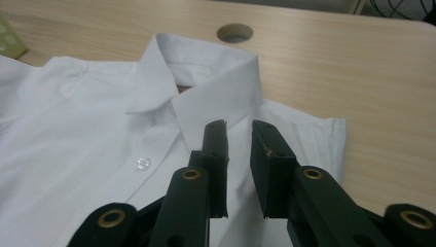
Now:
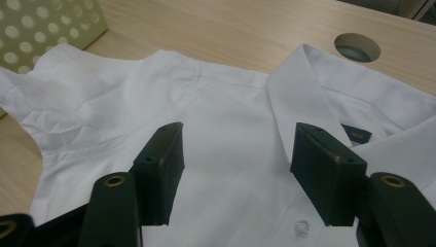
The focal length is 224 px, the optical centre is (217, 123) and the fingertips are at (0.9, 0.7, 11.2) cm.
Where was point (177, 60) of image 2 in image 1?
[67, 62]
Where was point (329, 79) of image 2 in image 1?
[185, 56]
